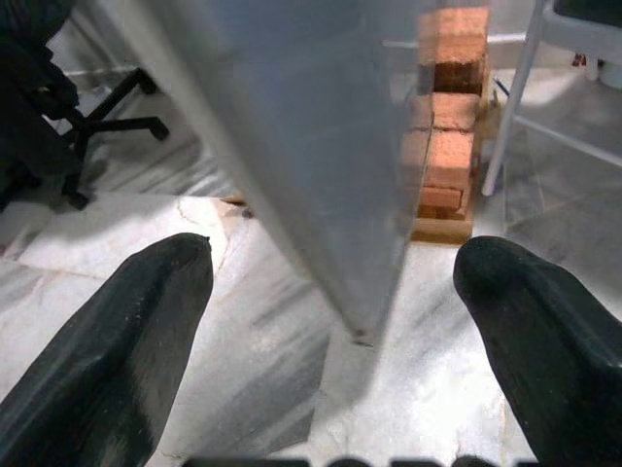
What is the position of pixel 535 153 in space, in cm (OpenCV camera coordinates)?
(50.1, -18.7, 90.3)

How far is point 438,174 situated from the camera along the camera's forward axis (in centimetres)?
75.5

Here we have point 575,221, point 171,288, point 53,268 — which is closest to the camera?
point 171,288

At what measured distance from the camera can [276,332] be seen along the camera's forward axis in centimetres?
83.7

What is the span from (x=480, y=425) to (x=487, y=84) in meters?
0.737

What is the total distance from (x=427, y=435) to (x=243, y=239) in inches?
23.27

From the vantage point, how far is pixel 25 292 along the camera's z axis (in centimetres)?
110.2

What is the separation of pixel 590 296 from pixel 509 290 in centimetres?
1.4

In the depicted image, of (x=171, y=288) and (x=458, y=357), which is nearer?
(x=171, y=288)

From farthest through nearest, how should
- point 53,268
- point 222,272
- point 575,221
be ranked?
point 53,268
point 222,272
point 575,221

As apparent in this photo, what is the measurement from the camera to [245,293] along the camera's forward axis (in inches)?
35.69

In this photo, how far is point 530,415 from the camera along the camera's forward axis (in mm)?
74

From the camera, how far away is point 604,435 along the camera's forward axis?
58mm

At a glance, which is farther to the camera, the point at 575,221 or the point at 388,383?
the point at 575,221

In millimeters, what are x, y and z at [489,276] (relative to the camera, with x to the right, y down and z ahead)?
(38, 9, 87)

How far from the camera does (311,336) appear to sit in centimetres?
81.2

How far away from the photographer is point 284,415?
0.744m

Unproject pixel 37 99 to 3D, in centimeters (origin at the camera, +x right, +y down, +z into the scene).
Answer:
(-68.1, -32.7, 94.1)

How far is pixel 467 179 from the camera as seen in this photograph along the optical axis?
29.65 inches

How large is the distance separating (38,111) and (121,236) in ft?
1.217

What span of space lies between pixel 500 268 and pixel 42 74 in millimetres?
1125

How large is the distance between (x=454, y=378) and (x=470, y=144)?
438 mm

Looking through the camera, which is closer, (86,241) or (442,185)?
(442,185)
